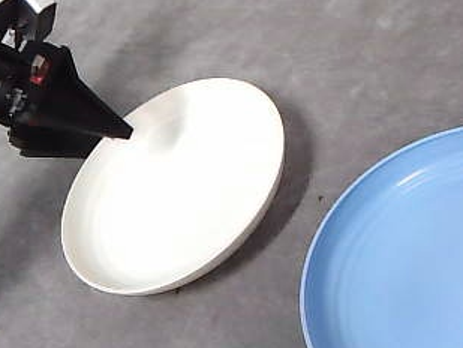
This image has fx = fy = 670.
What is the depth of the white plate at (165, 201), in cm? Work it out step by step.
True size ≈ 19.1 cm
Opposite edges: (84, 279), (267, 97)
Size in pixels = √((267 − 84)² + (279 − 97)²) = 258 px
Distance = focal length × true size ÷ size in pixels = 670 × 19.1 ÷ 258 = 49.6 cm
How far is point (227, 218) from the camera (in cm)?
48.3
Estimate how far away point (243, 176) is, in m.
0.497
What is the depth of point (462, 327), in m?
0.367
